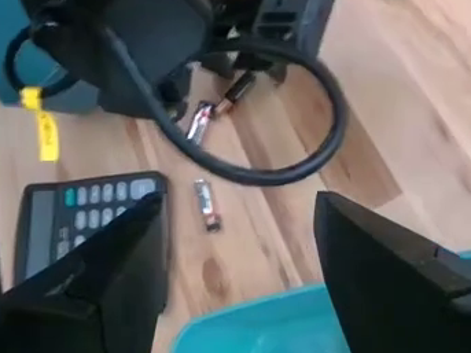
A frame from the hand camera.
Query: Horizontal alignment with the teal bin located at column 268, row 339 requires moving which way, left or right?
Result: right
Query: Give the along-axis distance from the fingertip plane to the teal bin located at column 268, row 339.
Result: 141 mm
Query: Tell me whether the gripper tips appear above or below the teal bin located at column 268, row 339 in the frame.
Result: above
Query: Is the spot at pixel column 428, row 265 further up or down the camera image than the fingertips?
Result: down
